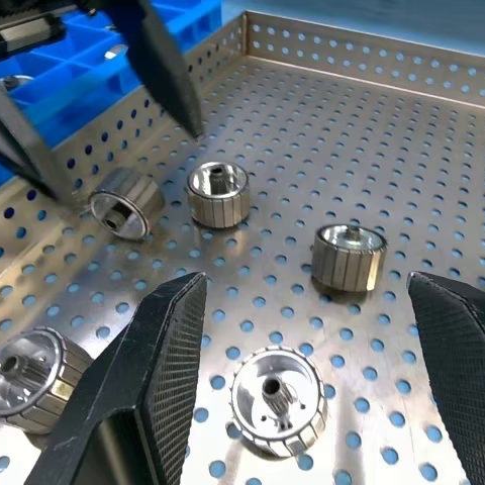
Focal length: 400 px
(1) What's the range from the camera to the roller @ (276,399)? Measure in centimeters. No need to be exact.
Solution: I'd estimate 15 cm.
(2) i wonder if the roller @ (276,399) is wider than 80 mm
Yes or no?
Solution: no
